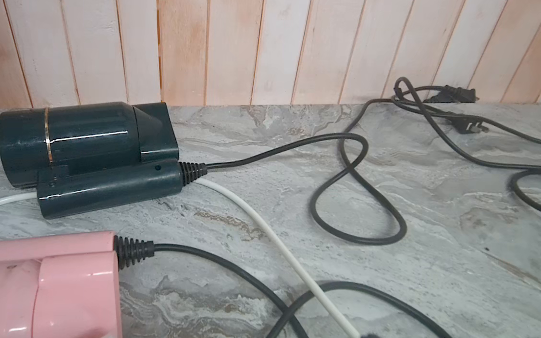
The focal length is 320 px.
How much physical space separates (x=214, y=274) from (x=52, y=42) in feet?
1.132

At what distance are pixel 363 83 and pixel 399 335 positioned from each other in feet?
1.241

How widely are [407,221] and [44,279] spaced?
293mm

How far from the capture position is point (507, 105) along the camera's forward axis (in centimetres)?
56.4

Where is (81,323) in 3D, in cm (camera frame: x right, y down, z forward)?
(-9.4, 7.3, 14.5)

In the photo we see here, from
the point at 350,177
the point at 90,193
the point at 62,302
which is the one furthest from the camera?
the point at 350,177

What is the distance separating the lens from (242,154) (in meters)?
0.363

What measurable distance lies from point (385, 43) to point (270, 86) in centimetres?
17.0

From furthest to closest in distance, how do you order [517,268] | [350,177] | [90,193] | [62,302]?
[350,177] → [517,268] → [90,193] → [62,302]

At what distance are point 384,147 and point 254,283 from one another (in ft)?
0.840

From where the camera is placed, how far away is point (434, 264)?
11.32 inches

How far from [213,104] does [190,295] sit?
0.307m

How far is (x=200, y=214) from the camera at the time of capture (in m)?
0.280

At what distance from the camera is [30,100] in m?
0.384

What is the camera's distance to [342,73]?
514 mm

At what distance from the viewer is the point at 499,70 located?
1.945 ft

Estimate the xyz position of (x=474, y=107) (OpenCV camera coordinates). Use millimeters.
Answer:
(285, -84, 546)

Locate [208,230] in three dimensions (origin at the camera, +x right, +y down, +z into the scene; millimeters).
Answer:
(-53, 49, 268)

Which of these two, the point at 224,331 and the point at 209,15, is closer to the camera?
the point at 224,331

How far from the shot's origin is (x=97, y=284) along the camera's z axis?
154 mm

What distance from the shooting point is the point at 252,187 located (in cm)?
32.1

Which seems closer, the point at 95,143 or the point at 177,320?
the point at 177,320
